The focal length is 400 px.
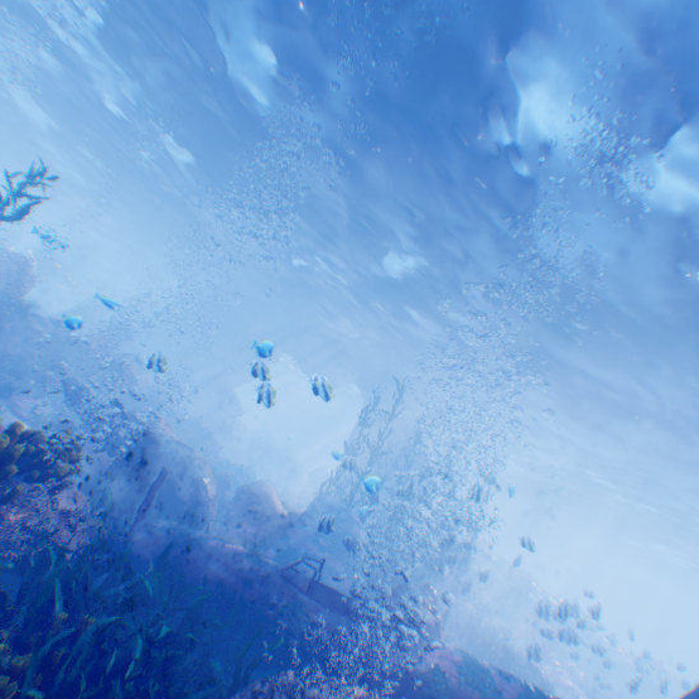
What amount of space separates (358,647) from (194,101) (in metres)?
18.2

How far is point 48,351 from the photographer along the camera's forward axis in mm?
16464

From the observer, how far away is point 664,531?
33313mm

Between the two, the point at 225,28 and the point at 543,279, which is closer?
the point at 225,28

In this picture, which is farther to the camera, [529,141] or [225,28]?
[225,28]

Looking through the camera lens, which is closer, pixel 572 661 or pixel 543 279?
pixel 543 279

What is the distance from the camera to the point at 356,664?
20.1 ft

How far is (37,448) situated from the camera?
5760 mm

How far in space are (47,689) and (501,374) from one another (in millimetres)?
22470

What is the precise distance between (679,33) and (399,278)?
42.2 ft

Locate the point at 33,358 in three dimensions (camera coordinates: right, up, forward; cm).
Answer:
(-1245, -39, 1577)

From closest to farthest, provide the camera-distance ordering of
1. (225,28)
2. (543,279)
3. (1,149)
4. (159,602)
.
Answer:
(159,602)
(225,28)
(543,279)
(1,149)

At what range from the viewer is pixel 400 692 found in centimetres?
594

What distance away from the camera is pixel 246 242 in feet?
83.2

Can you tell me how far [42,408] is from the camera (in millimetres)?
14926

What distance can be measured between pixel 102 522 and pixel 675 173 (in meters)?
15.4

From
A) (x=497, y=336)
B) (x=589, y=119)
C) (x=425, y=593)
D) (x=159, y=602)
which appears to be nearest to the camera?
(x=159, y=602)

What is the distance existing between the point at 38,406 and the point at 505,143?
1645 cm

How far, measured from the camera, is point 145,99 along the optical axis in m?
17.4

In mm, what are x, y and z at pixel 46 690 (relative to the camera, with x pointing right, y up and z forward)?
(-2926, -3293, 3759)

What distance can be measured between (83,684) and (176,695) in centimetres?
149

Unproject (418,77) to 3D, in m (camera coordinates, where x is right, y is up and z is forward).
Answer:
(1.72, 6.82, 10.39)

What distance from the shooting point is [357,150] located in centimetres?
1365
